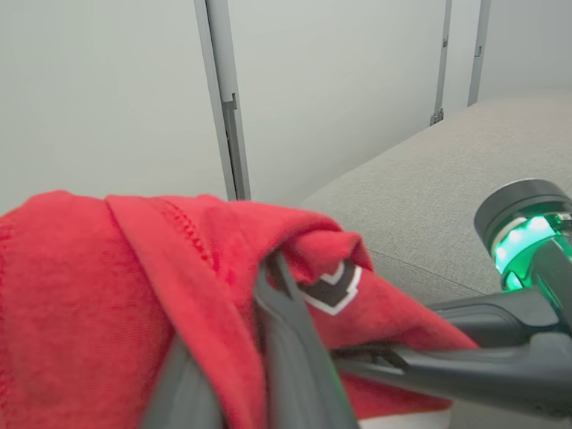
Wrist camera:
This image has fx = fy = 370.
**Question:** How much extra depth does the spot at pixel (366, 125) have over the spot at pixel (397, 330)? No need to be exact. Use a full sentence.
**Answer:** In this image, the spot at pixel (366, 125) is behind the spot at pixel (397, 330) by roughly 106 centimetres.

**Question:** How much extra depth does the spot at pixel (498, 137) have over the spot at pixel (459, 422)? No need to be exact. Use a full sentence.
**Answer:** In this image, the spot at pixel (498, 137) is behind the spot at pixel (459, 422) by roughly 27 centimetres.

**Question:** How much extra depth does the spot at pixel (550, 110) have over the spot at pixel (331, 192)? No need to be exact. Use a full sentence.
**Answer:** In this image, the spot at pixel (550, 110) is behind the spot at pixel (331, 192) by roughly 22 centimetres.

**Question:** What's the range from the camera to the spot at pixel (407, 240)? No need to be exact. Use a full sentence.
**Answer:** From where the picture was taken, the spot at pixel (407, 240) is about 50 centimetres away.

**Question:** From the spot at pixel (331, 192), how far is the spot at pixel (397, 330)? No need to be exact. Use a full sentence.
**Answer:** The real-world distance between the spot at pixel (331, 192) and the spot at pixel (397, 330) is approximately 55 centimetres.

